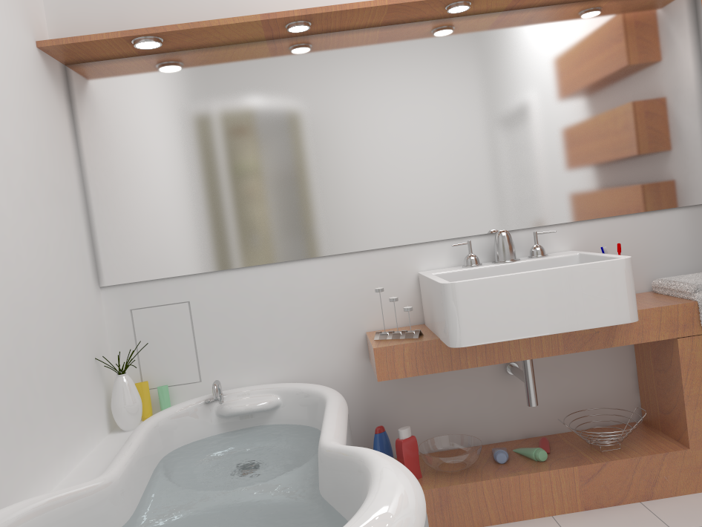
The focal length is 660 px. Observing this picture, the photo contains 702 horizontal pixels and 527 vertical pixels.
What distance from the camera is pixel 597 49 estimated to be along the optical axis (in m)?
2.68

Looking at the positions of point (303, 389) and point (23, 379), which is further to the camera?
point (303, 389)

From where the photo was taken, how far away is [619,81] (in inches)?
106

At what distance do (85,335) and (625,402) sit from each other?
219 centimetres

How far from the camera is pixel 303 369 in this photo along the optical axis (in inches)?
107

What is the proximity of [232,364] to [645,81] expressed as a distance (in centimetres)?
205

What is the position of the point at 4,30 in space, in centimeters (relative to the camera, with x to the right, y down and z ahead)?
(-110, -74, 208)

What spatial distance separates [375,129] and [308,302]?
0.75 meters

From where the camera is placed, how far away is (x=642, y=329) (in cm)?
240

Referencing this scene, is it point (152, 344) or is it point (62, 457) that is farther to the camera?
point (152, 344)

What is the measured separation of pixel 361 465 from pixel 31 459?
3.32ft

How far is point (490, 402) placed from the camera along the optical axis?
2.75 meters

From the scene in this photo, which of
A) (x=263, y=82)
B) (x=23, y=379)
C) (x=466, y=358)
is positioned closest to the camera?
(x=23, y=379)

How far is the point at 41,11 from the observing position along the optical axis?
7.89ft

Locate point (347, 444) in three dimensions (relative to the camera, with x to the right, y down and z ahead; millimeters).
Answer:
(-10, 557, 2038)

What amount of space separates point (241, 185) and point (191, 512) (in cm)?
129

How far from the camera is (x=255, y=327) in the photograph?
8.81ft

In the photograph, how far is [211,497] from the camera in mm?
1925

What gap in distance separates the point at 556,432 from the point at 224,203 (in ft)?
5.50

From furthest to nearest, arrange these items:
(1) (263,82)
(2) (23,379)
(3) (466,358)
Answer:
(1) (263,82), (3) (466,358), (2) (23,379)

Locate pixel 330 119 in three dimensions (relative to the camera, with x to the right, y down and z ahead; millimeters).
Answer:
(-82, -579, 2645)

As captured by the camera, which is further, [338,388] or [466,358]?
[338,388]

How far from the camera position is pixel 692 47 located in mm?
2703
